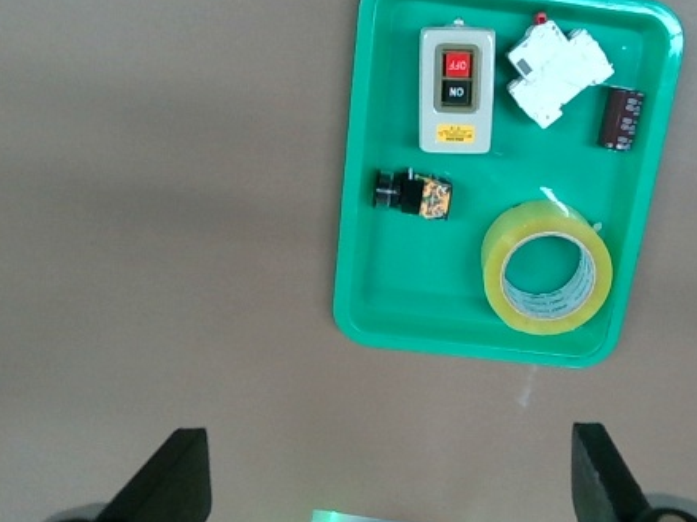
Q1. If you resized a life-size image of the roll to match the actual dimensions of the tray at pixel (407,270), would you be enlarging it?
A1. yes

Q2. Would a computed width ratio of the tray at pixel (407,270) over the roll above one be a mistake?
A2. no

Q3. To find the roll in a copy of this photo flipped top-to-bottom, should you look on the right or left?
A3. right

